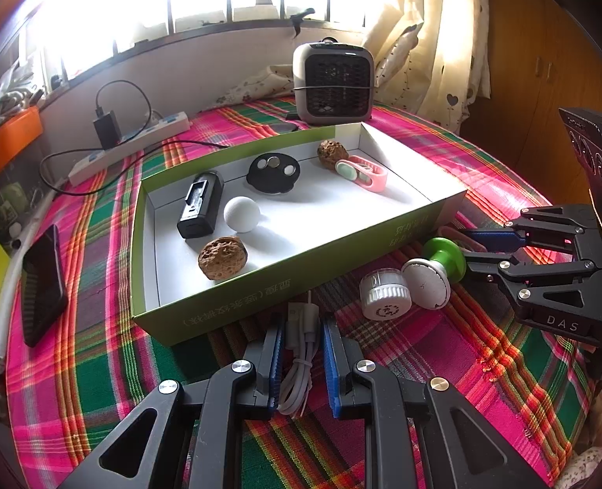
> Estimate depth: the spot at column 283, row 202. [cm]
around 19.7cm
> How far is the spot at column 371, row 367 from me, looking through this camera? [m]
around 0.074m
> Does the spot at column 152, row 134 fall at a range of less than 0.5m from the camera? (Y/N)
Y
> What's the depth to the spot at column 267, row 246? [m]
around 0.164m
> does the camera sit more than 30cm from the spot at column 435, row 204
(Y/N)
N
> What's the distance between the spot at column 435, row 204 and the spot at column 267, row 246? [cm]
around 12.0cm
